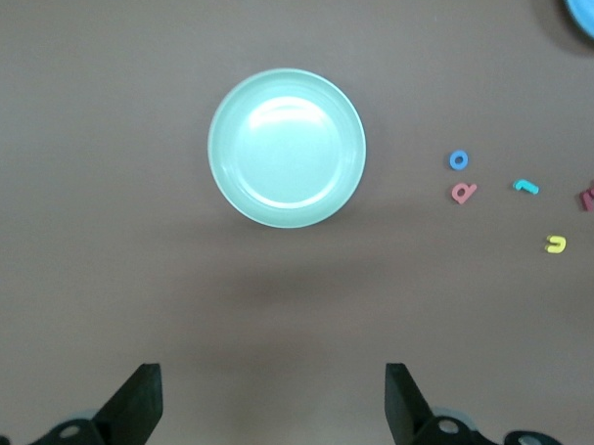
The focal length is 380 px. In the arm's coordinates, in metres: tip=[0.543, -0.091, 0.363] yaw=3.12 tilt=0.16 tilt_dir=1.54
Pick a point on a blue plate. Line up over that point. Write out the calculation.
Blue plate: pixel (288, 136)
Where the gripper would land: (290, 208)
Error right in the picture ≈ -0.001 m
Error up in the picture ≈ 0.094 m
Picture right, in the arm's axes = (cos(yaw), sin(yaw)) = (cos(3.12), sin(3.12)) = (-1.000, 0.022)
Picture up, in the arm's axes = (-sin(yaw), cos(yaw)) = (-0.022, -1.000)
Move = error right × picture right + error up × picture up = -0.001 × (-1.000, 0.022) + 0.094 × (-0.022, -1.000) = (-0.001, -0.094) m
Goal = tip + move = (0.543, -0.091) + (-0.001, -0.094) = (0.542, -0.185) m
Distance to move = √((-0.001)² + (-0.094)²) = 0.094 m
Already lined up (within 0.02 m)? 0.094 ≥ 0.02, so no
